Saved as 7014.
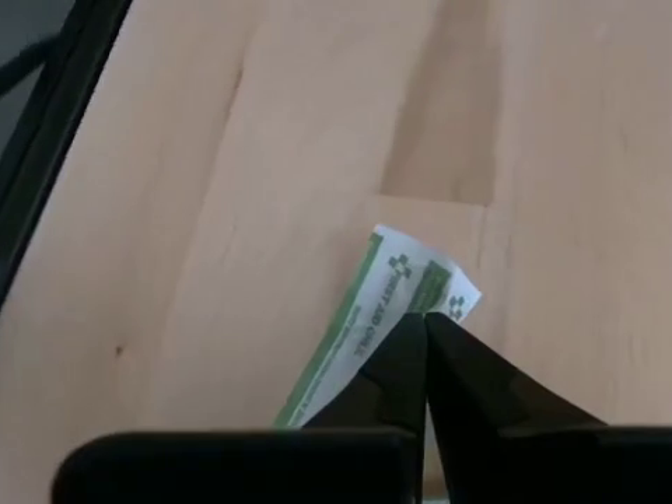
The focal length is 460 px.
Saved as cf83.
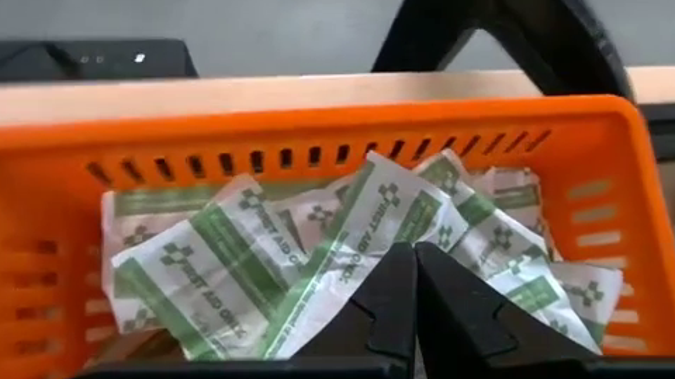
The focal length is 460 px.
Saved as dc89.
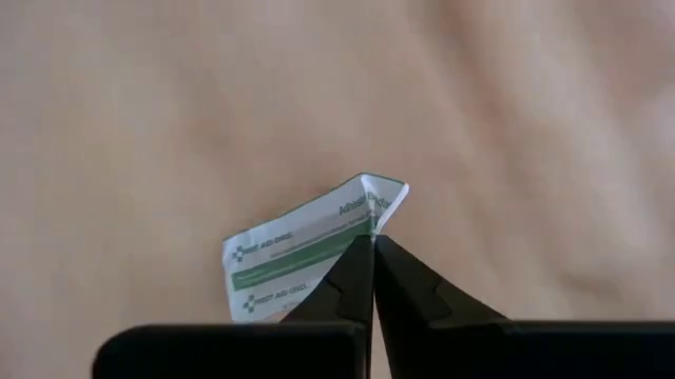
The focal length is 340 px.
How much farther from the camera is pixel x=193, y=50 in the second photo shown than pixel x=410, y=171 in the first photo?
90.0 centimeters.

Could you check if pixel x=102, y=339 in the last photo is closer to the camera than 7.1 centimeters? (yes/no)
No.

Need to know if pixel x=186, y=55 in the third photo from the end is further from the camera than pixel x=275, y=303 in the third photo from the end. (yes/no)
Yes.

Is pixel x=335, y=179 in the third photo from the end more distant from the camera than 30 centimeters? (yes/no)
No.

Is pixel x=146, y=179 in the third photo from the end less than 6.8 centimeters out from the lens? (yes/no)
No.

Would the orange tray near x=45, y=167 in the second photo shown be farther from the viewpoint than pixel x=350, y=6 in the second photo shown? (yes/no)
No.

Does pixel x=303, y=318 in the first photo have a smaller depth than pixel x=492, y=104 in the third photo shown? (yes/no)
Yes.

